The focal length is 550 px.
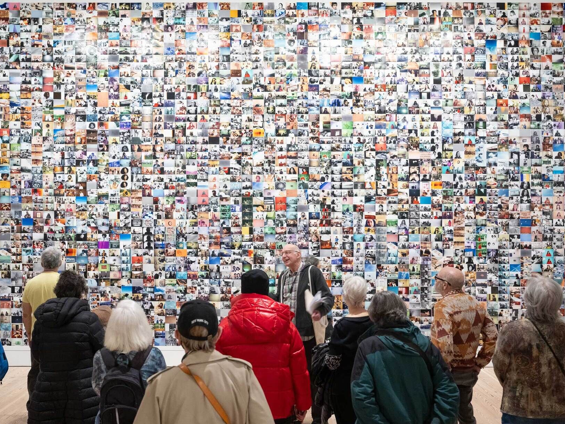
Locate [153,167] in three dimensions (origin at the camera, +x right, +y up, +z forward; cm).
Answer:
(-183, 62, 772)

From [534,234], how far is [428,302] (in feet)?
5.85

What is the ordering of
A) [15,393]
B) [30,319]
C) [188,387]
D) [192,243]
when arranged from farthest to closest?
[192,243]
[15,393]
[30,319]
[188,387]

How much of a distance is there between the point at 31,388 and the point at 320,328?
2.91 m

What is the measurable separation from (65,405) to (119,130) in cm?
485

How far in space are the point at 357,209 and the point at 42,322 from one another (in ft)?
16.5

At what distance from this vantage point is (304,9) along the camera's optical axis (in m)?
7.85

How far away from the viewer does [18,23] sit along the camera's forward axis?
768 cm

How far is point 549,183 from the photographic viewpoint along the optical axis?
25.9 feet

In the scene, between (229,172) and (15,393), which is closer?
(15,393)

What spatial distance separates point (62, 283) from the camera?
3.75 meters

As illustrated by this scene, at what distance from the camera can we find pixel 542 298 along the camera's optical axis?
3.57 meters

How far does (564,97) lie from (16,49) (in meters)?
7.80

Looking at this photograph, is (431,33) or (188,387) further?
(431,33)

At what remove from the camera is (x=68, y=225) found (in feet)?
25.1

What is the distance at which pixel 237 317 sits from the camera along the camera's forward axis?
3.60 m

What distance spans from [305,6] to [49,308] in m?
5.85

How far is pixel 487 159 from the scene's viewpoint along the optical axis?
787 cm

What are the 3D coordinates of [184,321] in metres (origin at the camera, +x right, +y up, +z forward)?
(-0.43, -0.48, 2.40)

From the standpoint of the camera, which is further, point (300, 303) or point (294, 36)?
point (294, 36)

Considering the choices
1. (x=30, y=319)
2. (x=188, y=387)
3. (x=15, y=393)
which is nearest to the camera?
(x=188, y=387)

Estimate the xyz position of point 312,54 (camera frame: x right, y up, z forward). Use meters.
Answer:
(0.42, 2.24, 7.83)

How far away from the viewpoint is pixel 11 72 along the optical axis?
25.2 feet
